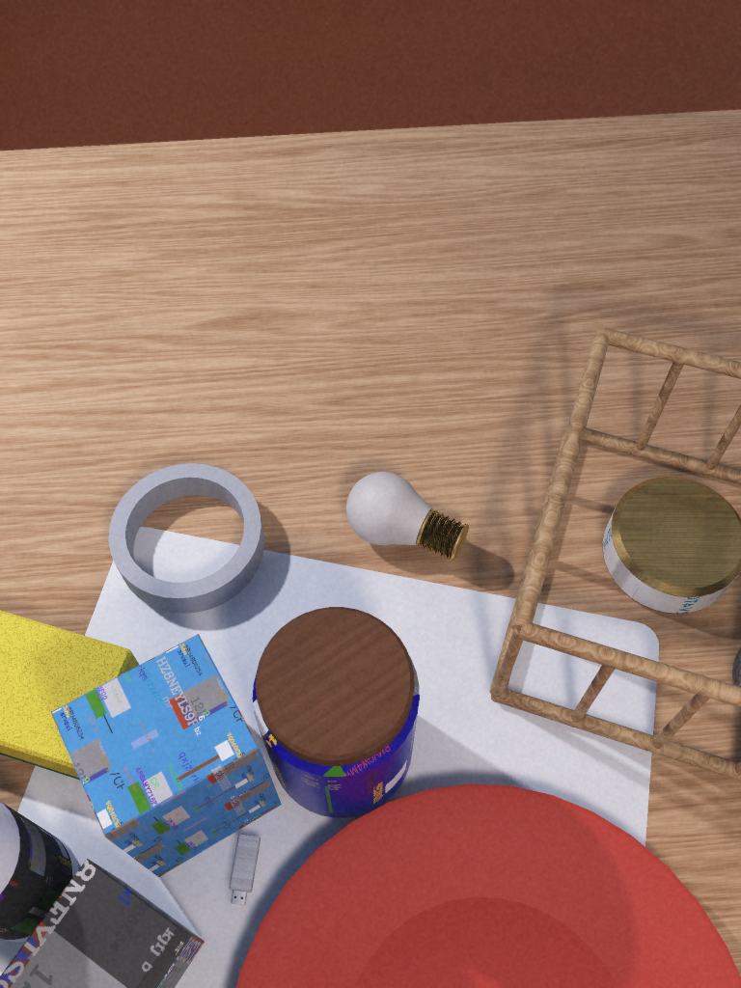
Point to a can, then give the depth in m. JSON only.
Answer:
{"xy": [673, 544], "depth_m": 0.600}

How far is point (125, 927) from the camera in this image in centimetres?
45.2

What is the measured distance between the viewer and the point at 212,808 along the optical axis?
485mm

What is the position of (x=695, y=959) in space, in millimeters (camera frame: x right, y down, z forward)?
(168, 242, 500)

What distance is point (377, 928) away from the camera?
0.519 meters

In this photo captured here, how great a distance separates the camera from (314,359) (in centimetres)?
71.5

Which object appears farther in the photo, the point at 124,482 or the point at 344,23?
the point at 344,23

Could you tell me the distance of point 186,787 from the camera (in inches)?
17.25

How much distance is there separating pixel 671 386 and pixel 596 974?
33.9 cm

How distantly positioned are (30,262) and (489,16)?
177.5 cm

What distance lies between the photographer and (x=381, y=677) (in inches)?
18.27

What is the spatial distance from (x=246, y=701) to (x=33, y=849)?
157mm

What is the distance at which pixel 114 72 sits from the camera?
209.8cm

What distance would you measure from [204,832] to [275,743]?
86 millimetres

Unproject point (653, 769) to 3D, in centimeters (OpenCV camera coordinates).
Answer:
(16.6, 16.2, 56.6)

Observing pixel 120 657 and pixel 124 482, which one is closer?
pixel 120 657

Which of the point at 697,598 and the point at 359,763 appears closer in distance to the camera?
the point at 359,763

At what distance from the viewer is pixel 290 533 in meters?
0.643
